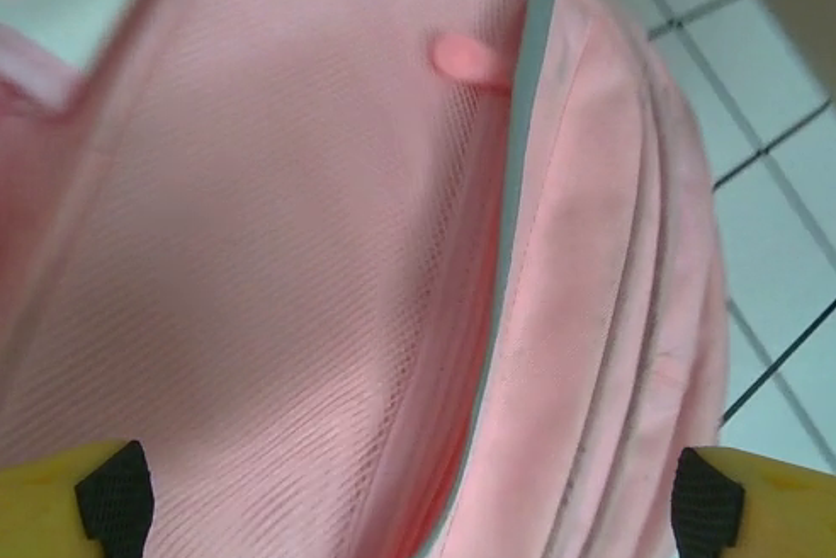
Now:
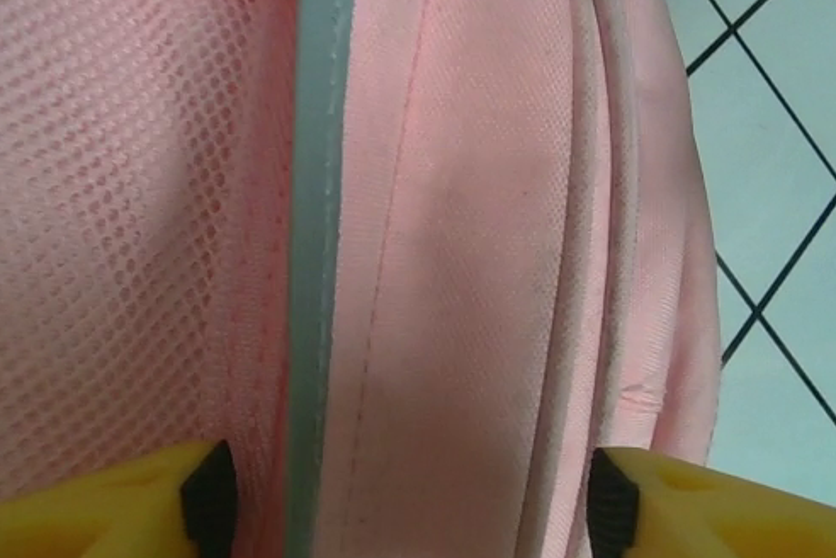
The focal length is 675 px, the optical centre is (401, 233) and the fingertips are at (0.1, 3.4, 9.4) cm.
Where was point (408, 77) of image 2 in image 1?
[551, 148]
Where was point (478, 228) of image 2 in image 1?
[578, 231]
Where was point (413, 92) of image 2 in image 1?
[553, 156]
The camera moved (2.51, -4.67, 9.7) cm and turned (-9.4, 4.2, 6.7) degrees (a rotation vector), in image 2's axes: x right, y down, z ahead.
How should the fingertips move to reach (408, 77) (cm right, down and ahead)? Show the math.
In image 1: (551, 148)
Lens distortion: small
With the camera's turn undone = (551, 148) rotated by (9.4, -4.2, -6.7) degrees = (487, 19)
Parallax in x = 487 − 408 = 79 px
Pixels from centre = 487 − 401 = 86 px
Depth = (focal length × move right − pixels from centre × move ahead) ÷ parallax = (675 × 2.51 − 86 × 9.7) ÷ 79 = (1694.25 − 834.2) ÷ 79 = 860.05 ÷ 79 = 10.9 cm
Right of the camera = (x − centre x) × depth ÷ focal length = (408 − 401) × 10.9 ÷ 675 = 0.1 cm
Down from the camera = (y − centre y) × depth ÷ focal length = (77 − 233) × 10.9 ÷ 675 = -2.5 cm
From the fingertips = (right, down, depth) − fingertips = (0.1, -2.5, 10.9) − (0.1, 3.4, 9.4) = (0.0, -5.9, 1.5) cm
Between the fingers? no
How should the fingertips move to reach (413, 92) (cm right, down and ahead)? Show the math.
In image 1: (553, 156)
Lens distortion: small
With the camera's turn undone = (553, 156) rotated by (9.4, -4.2, -6.7) degrees = (489, 28)
Parallax in x = 489 − 413 = 76 px
Pixels from centre = 489 − 401 = 88 px
Depth = (focal length × move right − pixels from centre × move ahead) ÷ parallax = (675 × 2.51 − 88 × 9.7) ÷ 76 = (1694.25 − 853.6) ÷ 76 = 840.65 ÷ 76 = 11.1 cm
Right of the camera = (x − centre x) × depth ÷ focal length = (413 − 401) × 11.1 ÷ 675 = 0.2 cm
Down from the camera = (y − centre y) × depth ÷ focal length = (92 − 233) × 11.1 ÷ 675 = -2.3 cm
From the fingertips = (right, down, depth) − fingertips = (0.2, -2.3, 11.1) − (0.1, 3.4, 9.4) = (0.1, -5.7, 1.7) cm
Between the fingers? no
